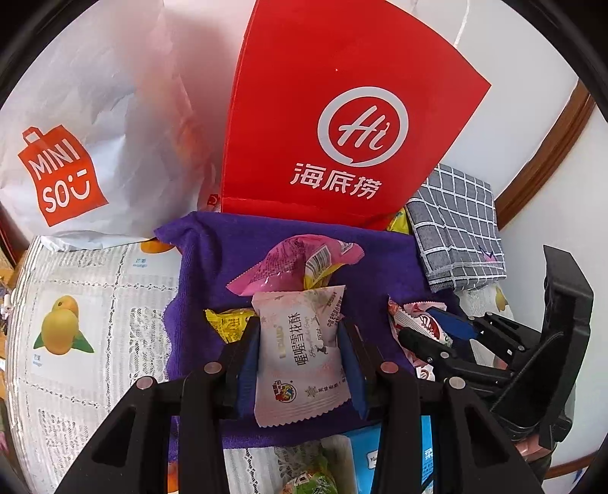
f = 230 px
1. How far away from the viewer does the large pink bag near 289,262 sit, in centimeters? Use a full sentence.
The range from the camera to the large pink bag near 289,262 is 19.1 centimeters.
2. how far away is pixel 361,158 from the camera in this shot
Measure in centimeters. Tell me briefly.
In camera coordinates, pixel 361,158 has a depth of 20.1 centimeters.
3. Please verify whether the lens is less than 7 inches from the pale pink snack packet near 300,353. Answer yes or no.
Yes
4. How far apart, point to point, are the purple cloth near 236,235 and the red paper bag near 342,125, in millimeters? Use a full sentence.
The real-world distance between the purple cloth near 236,235 and the red paper bag near 342,125 is approximately 149 millimeters.
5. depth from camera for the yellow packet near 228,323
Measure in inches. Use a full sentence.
Along the camera's viewing axis, the yellow packet near 228,323 is 7.2 inches out.
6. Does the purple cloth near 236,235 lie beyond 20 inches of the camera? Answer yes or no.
No
